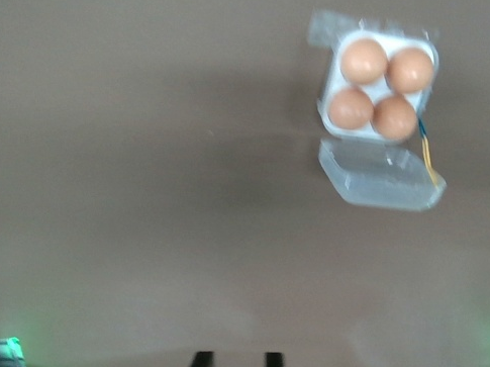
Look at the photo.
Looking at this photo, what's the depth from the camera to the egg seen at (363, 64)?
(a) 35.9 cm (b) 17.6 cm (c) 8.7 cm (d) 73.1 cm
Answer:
a
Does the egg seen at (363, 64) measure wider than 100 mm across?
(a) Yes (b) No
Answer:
b
